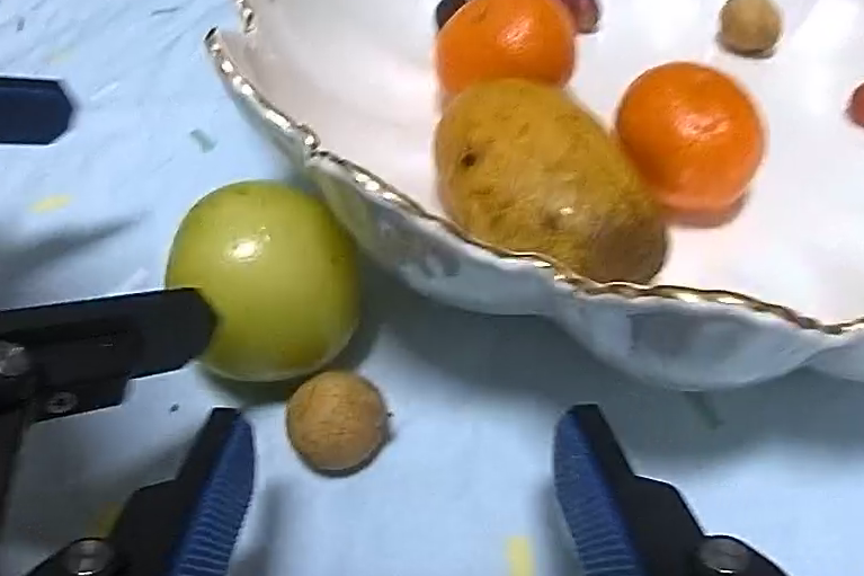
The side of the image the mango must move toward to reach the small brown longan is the left.
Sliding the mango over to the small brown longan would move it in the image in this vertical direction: down.
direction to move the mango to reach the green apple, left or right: left
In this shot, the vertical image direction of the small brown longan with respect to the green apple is down.
